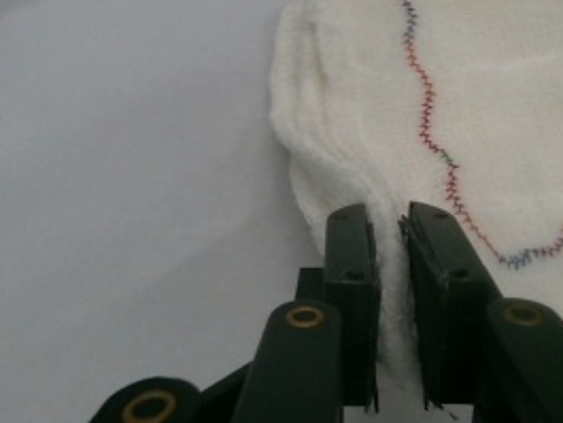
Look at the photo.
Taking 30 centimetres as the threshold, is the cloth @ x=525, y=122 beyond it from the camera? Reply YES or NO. NO
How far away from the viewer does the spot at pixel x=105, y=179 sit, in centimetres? 14.5 centimetres
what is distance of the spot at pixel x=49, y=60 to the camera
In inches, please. 6.5 inches
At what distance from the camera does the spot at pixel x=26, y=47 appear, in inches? 6.6 inches
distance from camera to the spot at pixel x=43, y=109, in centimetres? 15.7 centimetres
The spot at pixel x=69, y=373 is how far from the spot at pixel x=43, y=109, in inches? 3.3 inches
